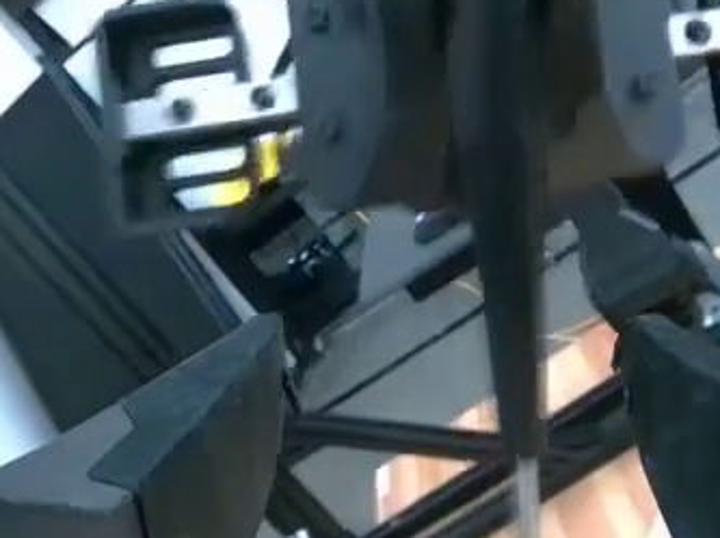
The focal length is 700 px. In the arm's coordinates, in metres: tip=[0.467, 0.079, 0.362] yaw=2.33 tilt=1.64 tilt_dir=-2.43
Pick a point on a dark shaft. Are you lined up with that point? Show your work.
Dark shaft: at (500, 243)
Going straight down, the gripper lands: below the image
Gap right in the image ≈ 0.013 m
Gap up in the image ≈ 0.007 m
Image right, in the arm's axes = (cos(yaw), sin(yaw)) = (cos(2.33), sin(2.33)) = (-0.688, 0.725)
Image up, in the arm's axes = (-sin(yaw), cos(yaw)) = (-0.725, -0.688)
Move = gap right * image right + gap up * image up = 0.013 * (-0.688, 0.725) + 0.007 * (-0.725, -0.688) = (-0.014, 0.005) m
Goal = tip + move = (0.467, 0.079) + (-0.014, 0.005) = (0.453, 0.084) m
Length of the move = sqrt((-0.014)^2 + 0.005^2) = 0.015 m
Lined up (within 0.02 m)? 0.015 < 0.02, so yes
